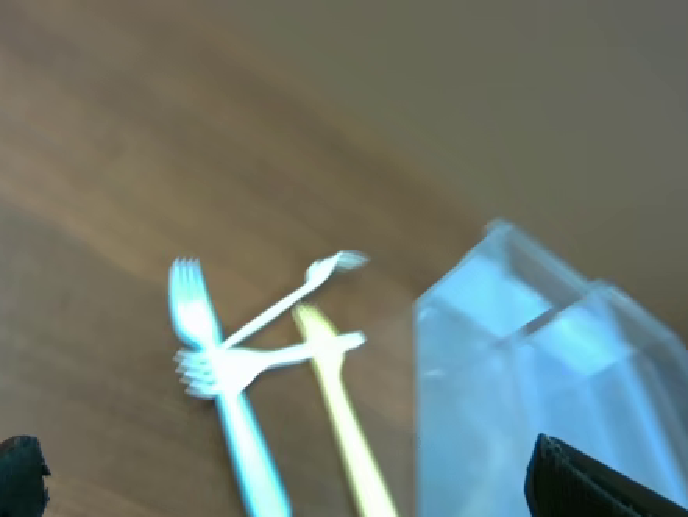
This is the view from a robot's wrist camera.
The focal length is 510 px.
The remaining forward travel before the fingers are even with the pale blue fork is 18.9 centimetres.
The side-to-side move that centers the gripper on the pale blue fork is 5.6 centimetres to the left.
